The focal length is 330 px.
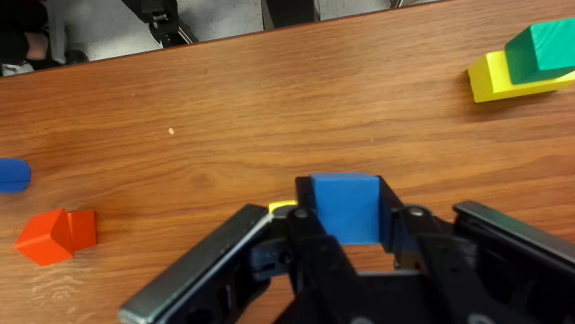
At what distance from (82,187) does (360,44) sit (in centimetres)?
25.9

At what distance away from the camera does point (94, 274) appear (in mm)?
273

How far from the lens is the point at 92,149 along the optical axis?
11.07 inches

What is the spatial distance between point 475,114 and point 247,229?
0.21m

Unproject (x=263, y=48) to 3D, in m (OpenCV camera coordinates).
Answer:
(-0.020, -0.094, 0.271)

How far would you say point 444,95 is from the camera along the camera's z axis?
0.25 meters

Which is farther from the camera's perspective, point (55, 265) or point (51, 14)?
point (51, 14)

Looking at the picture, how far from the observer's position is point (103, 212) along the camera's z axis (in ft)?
0.91

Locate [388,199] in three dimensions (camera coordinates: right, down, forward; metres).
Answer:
(0.043, 0.015, 0.139)

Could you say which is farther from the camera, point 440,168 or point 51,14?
point 51,14

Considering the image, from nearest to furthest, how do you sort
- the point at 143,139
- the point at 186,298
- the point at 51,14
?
the point at 186,298 → the point at 143,139 → the point at 51,14

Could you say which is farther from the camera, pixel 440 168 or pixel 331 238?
pixel 440 168

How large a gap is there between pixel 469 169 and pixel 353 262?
19.3cm

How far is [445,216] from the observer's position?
24.5cm

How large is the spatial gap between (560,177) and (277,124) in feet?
0.69

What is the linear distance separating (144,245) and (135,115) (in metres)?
0.11

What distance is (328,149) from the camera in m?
0.26

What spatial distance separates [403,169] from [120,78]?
0.25 m

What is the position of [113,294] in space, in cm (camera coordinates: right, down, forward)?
(-14.2, 10.7, 27.0)

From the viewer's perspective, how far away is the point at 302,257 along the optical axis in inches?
3.91

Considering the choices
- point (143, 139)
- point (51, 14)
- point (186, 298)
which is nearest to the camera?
point (186, 298)

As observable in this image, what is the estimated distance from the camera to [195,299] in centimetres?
8.5

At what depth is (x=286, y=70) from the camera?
10.53 inches
